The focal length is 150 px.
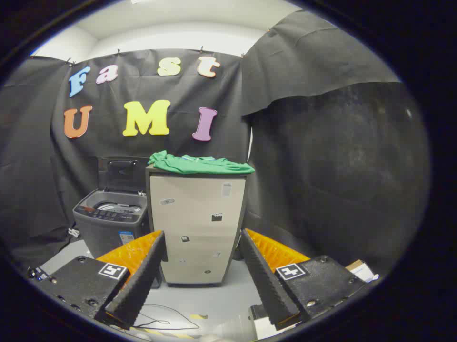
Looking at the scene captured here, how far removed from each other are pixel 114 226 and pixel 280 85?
105.8 cm

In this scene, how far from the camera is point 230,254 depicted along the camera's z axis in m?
0.651

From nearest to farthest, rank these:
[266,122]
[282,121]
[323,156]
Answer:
[323,156] < [282,121] < [266,122]

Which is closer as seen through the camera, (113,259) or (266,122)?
(113,259)

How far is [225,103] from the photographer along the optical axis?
1095mm

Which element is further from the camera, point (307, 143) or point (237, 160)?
point (237, 160)

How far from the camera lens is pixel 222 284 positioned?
79.0 cm

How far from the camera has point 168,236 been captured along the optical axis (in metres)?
0.544

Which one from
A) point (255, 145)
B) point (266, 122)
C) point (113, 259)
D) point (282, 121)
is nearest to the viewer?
point (113, 259)

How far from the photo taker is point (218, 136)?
1.143m

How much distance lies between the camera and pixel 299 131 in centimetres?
68.9

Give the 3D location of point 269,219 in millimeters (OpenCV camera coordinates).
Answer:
(286, 368, 963)

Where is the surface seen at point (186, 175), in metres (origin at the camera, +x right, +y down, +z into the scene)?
(-0.139, 0.016, 0.501)

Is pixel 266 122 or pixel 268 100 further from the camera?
pixel 266 122

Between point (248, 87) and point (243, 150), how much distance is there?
558 mm

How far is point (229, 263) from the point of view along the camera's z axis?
2.194 feet

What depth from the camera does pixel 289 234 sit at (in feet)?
2.524

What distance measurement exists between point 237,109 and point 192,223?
97.0cm

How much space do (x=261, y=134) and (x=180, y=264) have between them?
102.9 centimetres

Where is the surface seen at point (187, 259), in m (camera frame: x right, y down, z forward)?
(-0.180, 0.497, 0.601)

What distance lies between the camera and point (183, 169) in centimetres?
48.9

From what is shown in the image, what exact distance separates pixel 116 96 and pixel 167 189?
101.6cm

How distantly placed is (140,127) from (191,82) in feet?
1.817
